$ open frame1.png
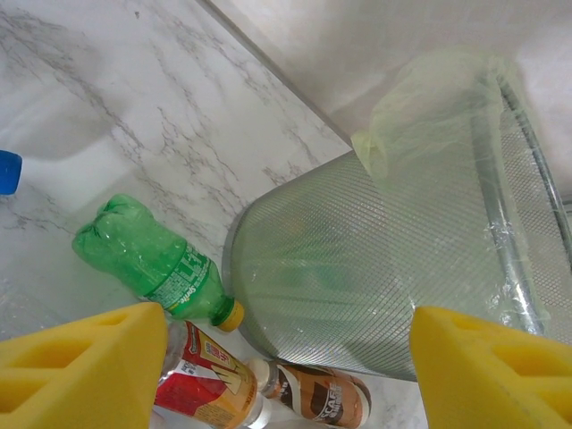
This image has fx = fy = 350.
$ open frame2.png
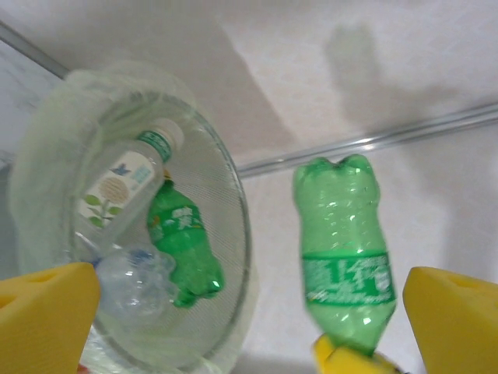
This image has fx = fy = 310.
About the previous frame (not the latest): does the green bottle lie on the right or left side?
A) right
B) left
B
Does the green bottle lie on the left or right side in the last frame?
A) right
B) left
A
